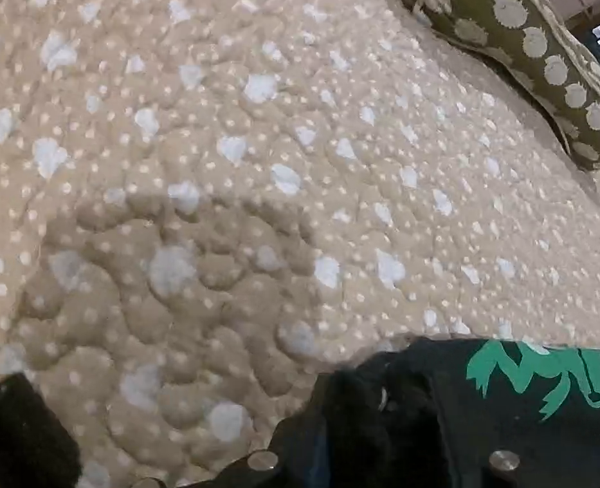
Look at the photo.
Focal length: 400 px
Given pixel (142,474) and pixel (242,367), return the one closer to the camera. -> Pixel (142,474).
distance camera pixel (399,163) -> 20.1 centimetres.
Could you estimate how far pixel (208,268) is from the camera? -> 12.8 centimetres.
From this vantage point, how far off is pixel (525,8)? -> 28.5 centimetres.
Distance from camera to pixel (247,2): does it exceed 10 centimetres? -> Yes.
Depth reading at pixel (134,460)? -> 8.9 centimetres.
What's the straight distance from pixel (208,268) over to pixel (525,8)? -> 36.8 centimetres.
